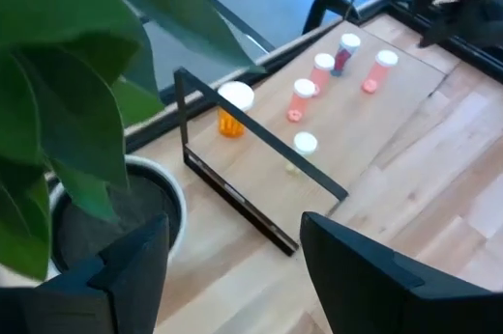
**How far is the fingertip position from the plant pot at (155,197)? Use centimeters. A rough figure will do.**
22

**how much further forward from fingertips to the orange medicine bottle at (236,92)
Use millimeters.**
305

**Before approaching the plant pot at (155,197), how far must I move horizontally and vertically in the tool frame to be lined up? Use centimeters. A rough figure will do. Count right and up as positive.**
(-6, -8)

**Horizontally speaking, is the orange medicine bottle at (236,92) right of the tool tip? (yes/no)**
Yes.

